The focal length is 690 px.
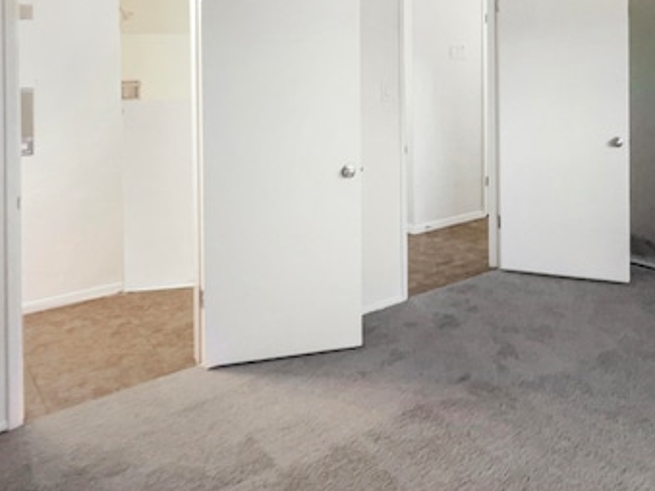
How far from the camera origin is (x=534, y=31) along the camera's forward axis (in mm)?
4323

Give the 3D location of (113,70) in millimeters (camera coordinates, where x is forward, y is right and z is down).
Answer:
(4516, -1346, -1121)

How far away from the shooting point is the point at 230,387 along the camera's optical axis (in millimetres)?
3196

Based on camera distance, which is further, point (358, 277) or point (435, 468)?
point (358, 277)

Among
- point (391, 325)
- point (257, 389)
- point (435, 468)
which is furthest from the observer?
point (391, 325)

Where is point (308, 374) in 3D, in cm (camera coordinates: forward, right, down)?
(329, -8, 59)

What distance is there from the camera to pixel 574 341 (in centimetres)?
345

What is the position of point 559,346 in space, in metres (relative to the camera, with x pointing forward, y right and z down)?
(3.39, 1.17, 0.51)

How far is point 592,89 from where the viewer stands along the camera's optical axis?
13.8 ft

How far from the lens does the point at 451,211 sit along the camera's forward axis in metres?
6.44

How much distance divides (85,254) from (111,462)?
225 centimetres

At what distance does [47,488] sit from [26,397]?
882mm

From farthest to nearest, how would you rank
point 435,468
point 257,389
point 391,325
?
point 391,325
point 257,389
point 435,468

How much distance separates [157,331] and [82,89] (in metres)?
1.61

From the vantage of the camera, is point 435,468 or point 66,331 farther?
point 66,331

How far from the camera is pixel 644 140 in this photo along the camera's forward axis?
446cm

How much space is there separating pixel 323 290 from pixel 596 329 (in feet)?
4.81

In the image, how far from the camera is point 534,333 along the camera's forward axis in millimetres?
3591

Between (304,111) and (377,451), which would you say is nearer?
(377,451)

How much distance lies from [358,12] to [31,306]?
8.81 feet

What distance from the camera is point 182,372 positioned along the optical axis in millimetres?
3426

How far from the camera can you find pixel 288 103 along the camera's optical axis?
3290 millimetres

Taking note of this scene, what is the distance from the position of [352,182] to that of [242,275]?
695 millimetres
